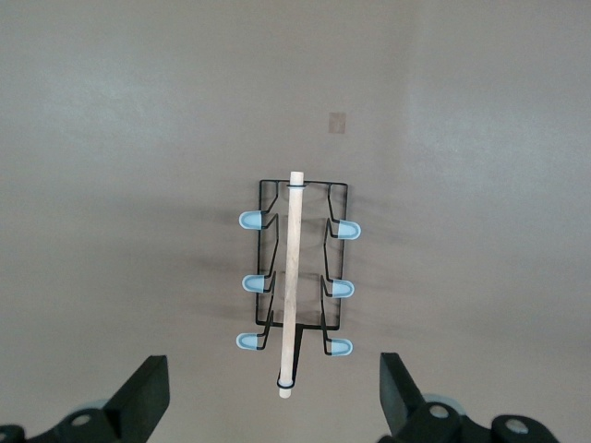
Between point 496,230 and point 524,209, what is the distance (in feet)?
0.16

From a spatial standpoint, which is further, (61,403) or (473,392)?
(61,403)

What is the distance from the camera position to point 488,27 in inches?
19.09

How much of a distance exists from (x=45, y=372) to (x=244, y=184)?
484mm

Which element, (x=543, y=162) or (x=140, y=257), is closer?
(x=543, y=162)

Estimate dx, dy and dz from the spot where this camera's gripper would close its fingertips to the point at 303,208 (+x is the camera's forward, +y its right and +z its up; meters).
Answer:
(0.377, 0.018, 0.089)

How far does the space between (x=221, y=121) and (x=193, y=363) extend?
394 mm

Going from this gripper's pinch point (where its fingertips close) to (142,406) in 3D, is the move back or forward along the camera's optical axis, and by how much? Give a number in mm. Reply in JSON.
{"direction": "back", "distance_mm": 39}

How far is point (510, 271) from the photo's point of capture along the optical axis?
53.4 centimetres

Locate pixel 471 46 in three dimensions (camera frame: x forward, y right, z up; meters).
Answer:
(0.490, 0.239, 0.247)

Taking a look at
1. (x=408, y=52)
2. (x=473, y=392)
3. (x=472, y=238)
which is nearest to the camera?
(x=408, y=52)

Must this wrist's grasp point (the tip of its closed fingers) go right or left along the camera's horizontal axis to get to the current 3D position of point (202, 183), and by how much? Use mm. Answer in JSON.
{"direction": "left", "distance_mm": 136}

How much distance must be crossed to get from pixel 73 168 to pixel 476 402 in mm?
742

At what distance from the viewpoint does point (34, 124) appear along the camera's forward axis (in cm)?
55.0

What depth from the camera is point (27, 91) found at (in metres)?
0.54

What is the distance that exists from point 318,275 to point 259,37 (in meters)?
0.36

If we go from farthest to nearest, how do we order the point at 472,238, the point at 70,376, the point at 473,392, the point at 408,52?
the point at 70,376 > the point at 473,392 > the point at 472,238 > the point at 408,52

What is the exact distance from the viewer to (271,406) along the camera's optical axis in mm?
596

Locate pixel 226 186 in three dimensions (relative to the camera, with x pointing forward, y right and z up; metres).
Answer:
(0.545, -0.109, 0.059)

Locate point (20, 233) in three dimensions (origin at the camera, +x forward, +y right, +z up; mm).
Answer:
(580, -454, -14)

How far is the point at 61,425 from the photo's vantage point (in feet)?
0.34

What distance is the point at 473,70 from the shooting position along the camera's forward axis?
494 mm

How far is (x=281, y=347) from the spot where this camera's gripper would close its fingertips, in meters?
0.44

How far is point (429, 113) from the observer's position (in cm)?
50.7

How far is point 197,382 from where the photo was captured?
0.60 m

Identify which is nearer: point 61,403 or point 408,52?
point 408,52

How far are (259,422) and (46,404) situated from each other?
14.88 inches
